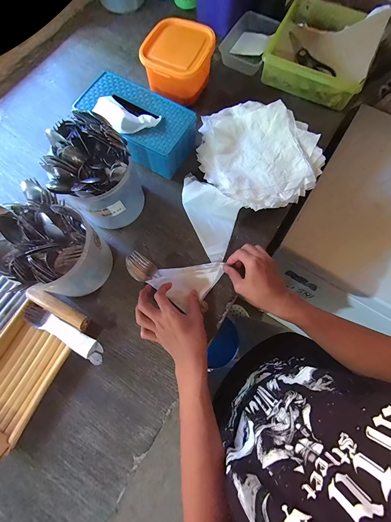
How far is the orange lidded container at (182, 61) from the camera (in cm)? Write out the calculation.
Edge pixels: (179, 17), (180, 104)
Actual span: about 20.6 cm
Span in pixels = sqrt((180 - 179)^2 + (104 - 17)^2) = 87 px
Focal length: about 240 px
Depth = focal length * actual span / span in pixels = 240 * 20.6 / 87 = 56.8 cm
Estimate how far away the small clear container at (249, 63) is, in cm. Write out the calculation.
Edge pixels: (258, 13), (233, 70)
Actual span: about 16.4 cm
Span in pixels = sqrt((258 - 233)^2 + (70 - 13)^2) = 62 px
Depth = focal length * actual span / span in pixels = 240 * 16.4 / 62 = 63.5 cm
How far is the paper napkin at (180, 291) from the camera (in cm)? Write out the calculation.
Edge pixels: (222, 263), (182, 312)
Actual span: about 12.7 cm
Span in pixels = sqrt((222 - 182)^2 + (312 - 263)^2) = 63 px
Depth = focal length * actual span / span in pixels = 240 * 12.7 / 63 = 48.4 cm
